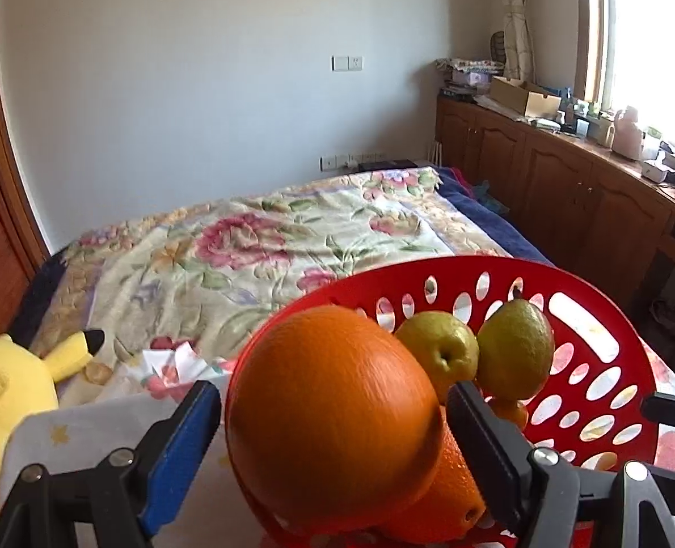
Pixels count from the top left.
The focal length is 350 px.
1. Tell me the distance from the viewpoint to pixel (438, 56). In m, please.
about 1.75 m
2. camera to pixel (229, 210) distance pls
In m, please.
about 1.11 m
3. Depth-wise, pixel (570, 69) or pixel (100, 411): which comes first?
pixel (100, 411)
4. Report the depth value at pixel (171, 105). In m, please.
about 1.49 m
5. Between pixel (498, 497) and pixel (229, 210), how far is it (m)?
about 1.15 m
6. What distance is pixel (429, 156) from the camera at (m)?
about 2.13 m
